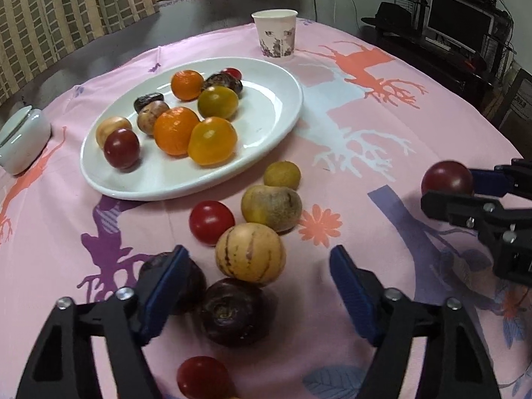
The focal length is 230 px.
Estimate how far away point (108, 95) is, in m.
0.336
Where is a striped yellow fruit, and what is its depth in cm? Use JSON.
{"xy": [250, 253], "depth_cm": 11.5}
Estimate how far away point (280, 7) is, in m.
0.833
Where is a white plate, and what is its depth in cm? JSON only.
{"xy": [270, 118], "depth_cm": 23.1}
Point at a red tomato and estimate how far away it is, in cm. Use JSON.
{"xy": [212, 222], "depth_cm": 14.4}
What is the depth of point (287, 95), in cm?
23.4
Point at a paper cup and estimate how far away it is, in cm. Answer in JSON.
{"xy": [275, 33], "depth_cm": 29.4}
